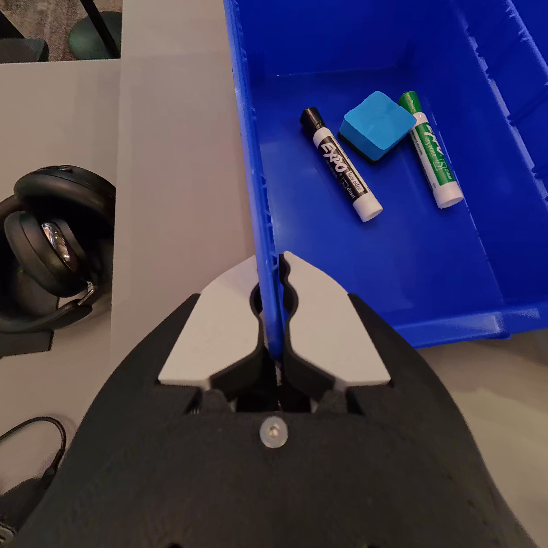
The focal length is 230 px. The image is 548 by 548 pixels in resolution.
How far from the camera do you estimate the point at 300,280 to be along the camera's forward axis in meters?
0.10

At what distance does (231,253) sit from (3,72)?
46.9 cm

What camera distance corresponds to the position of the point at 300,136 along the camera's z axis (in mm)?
225

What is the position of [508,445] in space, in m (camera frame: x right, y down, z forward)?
(0.171, 0.126, 0.168)

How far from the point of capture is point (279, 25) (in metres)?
0.20

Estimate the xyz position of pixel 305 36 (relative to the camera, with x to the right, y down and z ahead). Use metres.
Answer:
(0.030, -0.222, 0.215)

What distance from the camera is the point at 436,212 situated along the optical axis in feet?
0.69

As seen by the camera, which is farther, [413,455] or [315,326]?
[315,326]

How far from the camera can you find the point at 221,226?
0.667 ft

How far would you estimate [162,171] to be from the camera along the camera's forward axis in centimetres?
21.4

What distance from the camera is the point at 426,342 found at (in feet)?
0.43

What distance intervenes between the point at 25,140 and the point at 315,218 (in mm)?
405

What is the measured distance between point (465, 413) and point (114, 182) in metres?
0.44

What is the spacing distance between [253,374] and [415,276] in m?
0.18

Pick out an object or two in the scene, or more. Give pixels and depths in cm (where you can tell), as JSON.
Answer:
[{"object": "blue plastic bin", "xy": [444, 267], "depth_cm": 19.8}, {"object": "black cable", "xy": [62, 432]}, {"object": "black marker", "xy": [341, 164], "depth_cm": 20.0}, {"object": "green marker", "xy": [430, 151], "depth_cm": 20.6}, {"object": "light-blue eraser block", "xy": [376, 130], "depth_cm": 20.4}]

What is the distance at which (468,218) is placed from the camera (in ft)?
0.69

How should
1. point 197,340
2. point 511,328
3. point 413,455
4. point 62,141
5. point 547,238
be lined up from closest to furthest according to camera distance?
1. point 413,455
2. point 197,340
3. point 511,328
4. point 547,238
5. point 62,141

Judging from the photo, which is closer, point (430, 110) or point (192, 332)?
point (192, 332)
